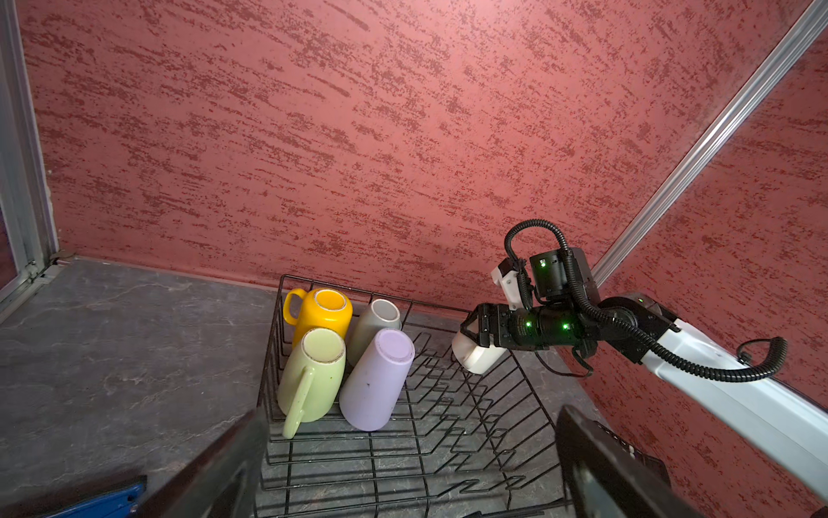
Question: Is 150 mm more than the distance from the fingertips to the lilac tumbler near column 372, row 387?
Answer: Nope

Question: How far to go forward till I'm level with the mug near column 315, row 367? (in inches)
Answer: Around 8.1 in

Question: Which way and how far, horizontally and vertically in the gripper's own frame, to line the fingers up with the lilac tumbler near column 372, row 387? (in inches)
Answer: Left by 1.9 in / down by 9.3 in

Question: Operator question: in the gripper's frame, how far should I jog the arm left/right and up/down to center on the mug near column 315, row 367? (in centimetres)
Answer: Left by 11.6 cm / down by 19.0 cm

